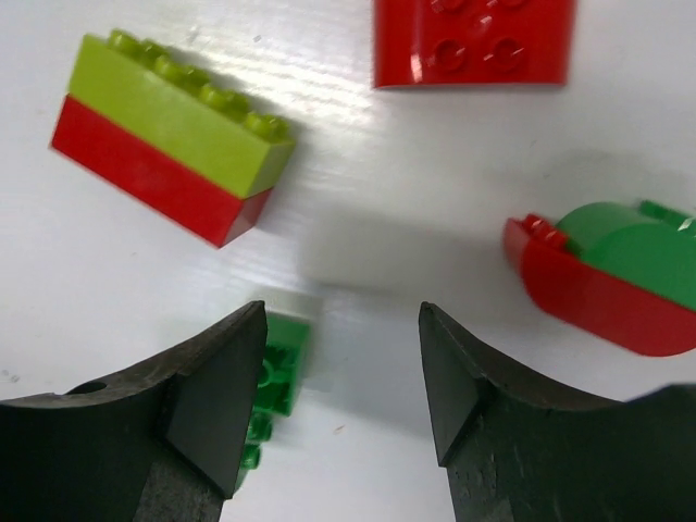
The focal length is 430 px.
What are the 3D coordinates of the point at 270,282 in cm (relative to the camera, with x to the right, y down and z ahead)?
(-3.5, 1.0, 17.3)

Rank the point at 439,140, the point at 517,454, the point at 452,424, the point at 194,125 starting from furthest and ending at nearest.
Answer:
1. the point at 439,140
2. the point at 194,125
3. the point at 452,424
4. the point at 517,454

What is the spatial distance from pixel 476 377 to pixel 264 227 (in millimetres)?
109

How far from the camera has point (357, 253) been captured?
0.542 feet

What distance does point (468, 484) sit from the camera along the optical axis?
3.30 inches

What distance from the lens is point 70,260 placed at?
0.599 ft

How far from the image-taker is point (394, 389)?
0.595 feet

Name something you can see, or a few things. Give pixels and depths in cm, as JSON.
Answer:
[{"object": "small green brick", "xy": [281, 364], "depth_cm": 16.1}]

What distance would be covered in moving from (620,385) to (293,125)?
16.1 cm

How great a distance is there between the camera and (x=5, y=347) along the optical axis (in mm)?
202

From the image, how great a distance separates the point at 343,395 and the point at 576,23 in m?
0.16

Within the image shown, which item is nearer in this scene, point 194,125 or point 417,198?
point 194,125

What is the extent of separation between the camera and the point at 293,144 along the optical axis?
0.495 feet

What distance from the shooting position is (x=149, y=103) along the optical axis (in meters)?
0.13

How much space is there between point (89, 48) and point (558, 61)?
0.451ft

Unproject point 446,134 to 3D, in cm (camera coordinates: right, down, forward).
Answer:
(3.1, -4.3, 14.8)

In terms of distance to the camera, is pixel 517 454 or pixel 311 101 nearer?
pixel 517 454

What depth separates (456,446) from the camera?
9.3 centimetres
